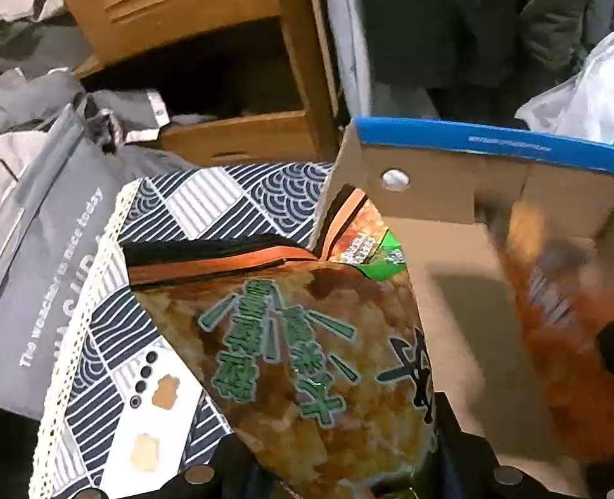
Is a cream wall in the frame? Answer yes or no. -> No.
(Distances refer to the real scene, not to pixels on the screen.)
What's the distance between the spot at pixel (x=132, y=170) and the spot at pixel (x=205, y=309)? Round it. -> 75 cm.
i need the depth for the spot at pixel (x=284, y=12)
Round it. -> 54 cm.
